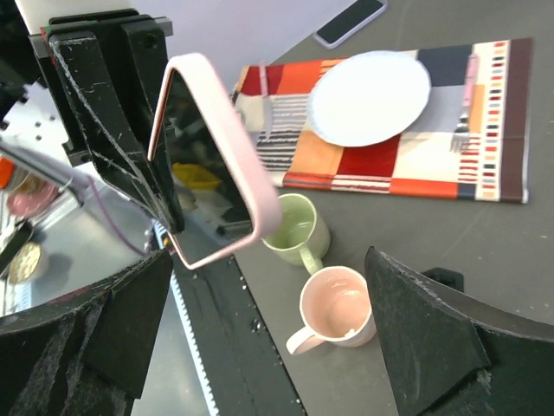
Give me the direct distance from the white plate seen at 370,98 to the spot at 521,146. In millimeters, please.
about 246 mm

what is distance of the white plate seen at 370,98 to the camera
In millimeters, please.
about 605 mm

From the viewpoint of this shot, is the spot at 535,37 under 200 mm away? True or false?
false

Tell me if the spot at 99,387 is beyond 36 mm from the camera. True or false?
true

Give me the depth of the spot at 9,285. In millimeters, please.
about 805 mm

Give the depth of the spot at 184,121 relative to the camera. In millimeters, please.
about 134 mm

